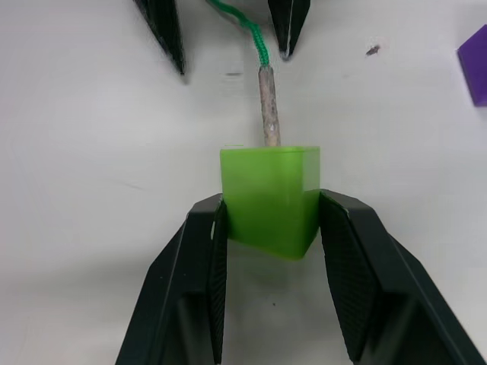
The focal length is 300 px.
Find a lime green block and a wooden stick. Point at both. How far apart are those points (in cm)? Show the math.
Lime green block: at (271, 182), depth ≈ 8.0 cm
Wooden stick: at (266, 72), depth ≈ 10.7 cm
Gap in the image plane ≈ 3.9 cm
Depth gap = 10.7 - 8.0 = 2.7 cm
Distance = √(gap in the image plane² + depth gap²) = √(3.9² + 2.7²) = 4.7 cm
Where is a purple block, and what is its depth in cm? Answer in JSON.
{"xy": [472, 52], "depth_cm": 12.2}
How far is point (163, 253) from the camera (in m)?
0.068
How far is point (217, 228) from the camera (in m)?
0.075
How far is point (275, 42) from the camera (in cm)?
12.2
